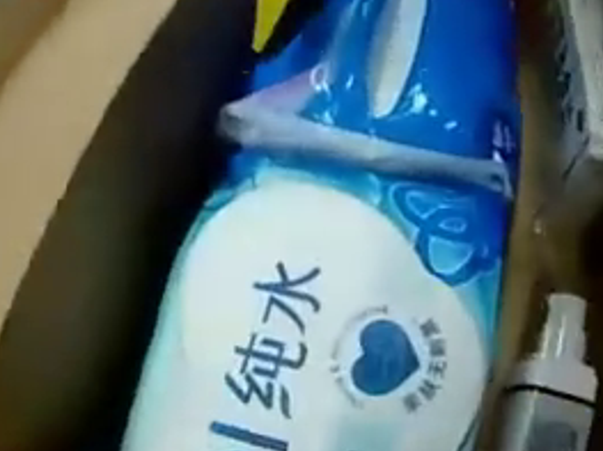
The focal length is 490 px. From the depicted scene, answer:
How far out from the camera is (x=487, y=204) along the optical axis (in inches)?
5.21

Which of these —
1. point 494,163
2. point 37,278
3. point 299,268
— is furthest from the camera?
point 494,163

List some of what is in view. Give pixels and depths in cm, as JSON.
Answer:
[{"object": "white wipes pack", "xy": [308, 413], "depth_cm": 9.6}]

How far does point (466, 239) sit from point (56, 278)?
0.329 feet

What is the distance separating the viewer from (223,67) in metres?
0.15

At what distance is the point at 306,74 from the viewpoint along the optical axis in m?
0.15

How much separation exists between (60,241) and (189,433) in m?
0.05

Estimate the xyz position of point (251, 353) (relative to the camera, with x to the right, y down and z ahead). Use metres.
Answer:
(-0.011, 0.028, 0.102)

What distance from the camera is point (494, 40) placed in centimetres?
15.9

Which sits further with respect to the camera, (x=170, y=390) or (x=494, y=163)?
(x=494, y=163)

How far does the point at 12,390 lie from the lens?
83 mm

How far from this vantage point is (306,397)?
9.7cm

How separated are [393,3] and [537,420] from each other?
139mm

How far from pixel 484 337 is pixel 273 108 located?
90 millimetres

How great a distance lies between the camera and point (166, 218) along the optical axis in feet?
0.44

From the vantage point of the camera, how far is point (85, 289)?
0.343ft

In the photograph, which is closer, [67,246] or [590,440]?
[67,246]

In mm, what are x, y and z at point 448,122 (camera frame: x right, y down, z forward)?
(43, -31, 137)
